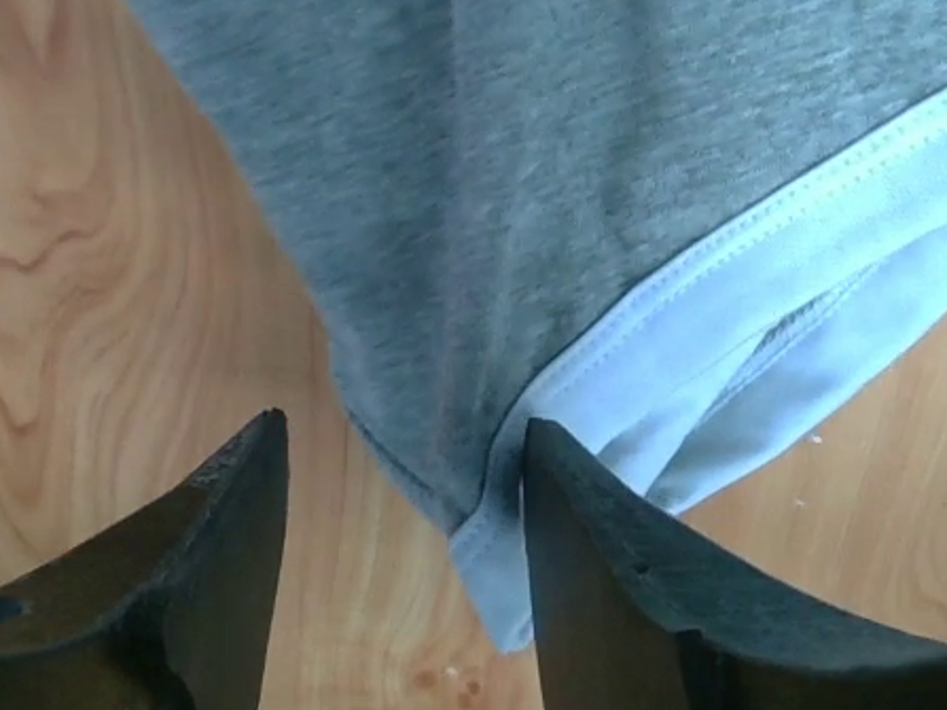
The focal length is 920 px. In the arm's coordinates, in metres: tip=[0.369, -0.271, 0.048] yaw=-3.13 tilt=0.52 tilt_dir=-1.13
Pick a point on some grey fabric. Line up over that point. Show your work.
Grey fabric: pixel (532, 26)
Spot straight below the gripper: (419, 405)
Offset right in the image ≈ 0.015 m
Offset up in the image ≈ 0.063 m
Image right, in the arm's axes = (cos(yaw), sin(yaw)) = (cos(-3.13), sin(-3.13)) = (-1.000, -0.012)
Image up, in the arm's axes = (-sin(yaw), cos(yaw)) = (0.012, -1.000)
Move = offset right * image right + offset up * image up = 0.015 * (-1.000, -0.012) + 0.063 * (0.012, -1.000) = (-0.014, -0.063) m
Target = tip + move = (0.369, -0.271) + (-0.014, -0.063) = (0.355, -0.334) m
Length of the move = sqrt((-0.014)^2 + (-0.063)^2) = 0.065 m
Lined up before moving (within 0.02 m)? 0.065 >= 0.02, so no
